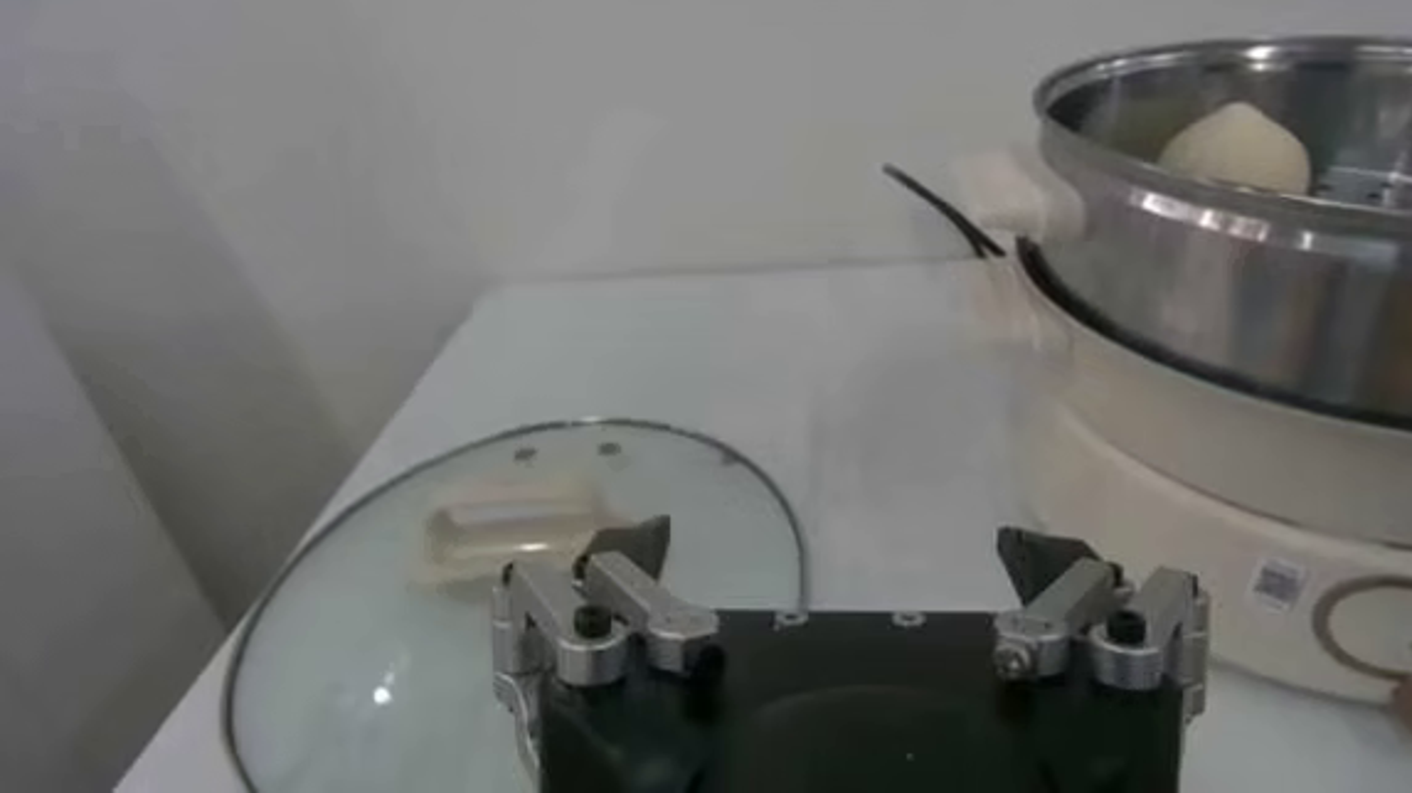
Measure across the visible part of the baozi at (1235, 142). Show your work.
Actual size ~ 6.4 cm
Edge pixels: (1175, 133), (1306, 154)
Apparent size = sqrt((1306 - 1175)**2 + (154 - 133)**2) = 133 px
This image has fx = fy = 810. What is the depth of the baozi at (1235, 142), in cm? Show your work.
Distance from the camera = focal length * actual size / apparent size = 810 * 6.4 / 133 = 39.0 cm
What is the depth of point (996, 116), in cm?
67.1
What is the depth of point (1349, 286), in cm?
24.0
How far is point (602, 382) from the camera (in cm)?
59.2
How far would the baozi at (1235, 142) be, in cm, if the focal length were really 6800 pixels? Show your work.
Distance from the camera = focal length * actual size / apparent size = 6800 * 6.4 / 133 = 327.2 cm
